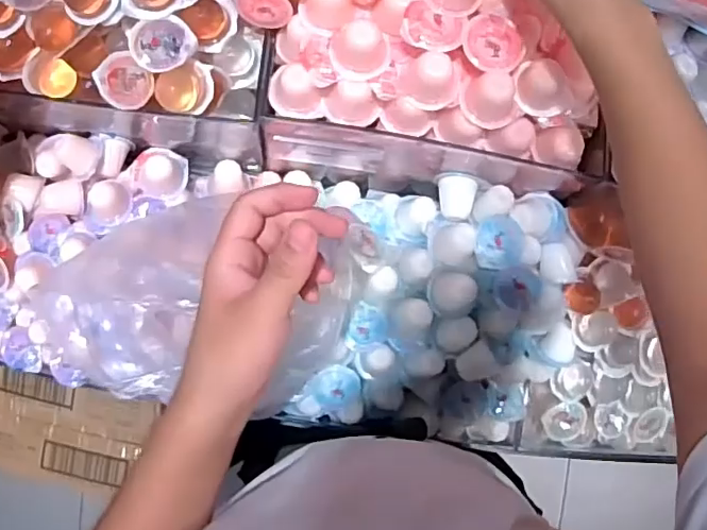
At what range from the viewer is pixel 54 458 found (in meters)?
0.996

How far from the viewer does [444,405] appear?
667 millimetres

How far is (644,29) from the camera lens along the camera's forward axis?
13.78 inches

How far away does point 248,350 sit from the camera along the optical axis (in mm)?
359

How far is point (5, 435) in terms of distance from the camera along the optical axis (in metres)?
0.981

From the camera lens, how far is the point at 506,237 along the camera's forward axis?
1.916ft

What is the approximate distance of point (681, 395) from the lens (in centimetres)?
36.4

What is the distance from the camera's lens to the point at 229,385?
365 millimetres
